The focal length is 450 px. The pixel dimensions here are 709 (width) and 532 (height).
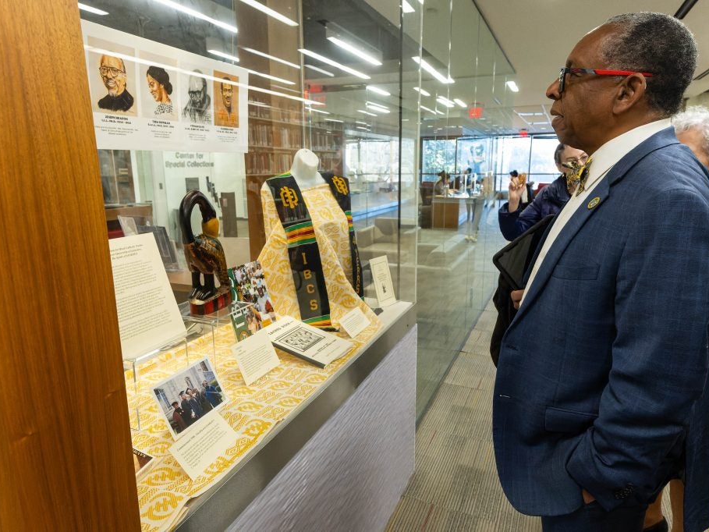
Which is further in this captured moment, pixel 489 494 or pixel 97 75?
pixel 489 494

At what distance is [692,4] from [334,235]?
15.2 ft

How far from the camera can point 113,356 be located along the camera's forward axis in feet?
1.83

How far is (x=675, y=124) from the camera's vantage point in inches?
68.6

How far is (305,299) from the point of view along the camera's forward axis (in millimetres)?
1598

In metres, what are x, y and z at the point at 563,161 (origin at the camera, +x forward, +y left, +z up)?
(2.63, -1.24, 0.62)

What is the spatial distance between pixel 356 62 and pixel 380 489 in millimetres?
2037

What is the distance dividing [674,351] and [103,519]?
3.05 feet

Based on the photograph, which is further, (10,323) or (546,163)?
(546,163)

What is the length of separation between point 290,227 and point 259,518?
0.88 meters

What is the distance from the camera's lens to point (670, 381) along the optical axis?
2.65 feet

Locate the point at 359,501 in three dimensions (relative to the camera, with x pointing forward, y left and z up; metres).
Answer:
(1.60, -0.02, -0.84)

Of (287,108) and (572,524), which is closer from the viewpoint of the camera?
(572,524)

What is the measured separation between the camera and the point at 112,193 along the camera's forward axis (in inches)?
46.4

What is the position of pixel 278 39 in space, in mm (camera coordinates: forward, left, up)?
(1829, 310, 921)

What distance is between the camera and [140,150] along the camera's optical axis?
3.73ft

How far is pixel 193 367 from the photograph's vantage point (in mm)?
1004

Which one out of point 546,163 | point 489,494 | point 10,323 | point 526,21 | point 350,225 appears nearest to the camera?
point 10,323

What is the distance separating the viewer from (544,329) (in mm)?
984

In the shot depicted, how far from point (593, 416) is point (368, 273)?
45.0 inches

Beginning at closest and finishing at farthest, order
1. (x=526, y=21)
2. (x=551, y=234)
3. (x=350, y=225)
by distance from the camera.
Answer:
(x=551, y=234)
(x=350, y=225)
(x=526, y=21)

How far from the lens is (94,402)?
1.75ft

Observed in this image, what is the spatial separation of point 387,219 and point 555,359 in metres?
1.50
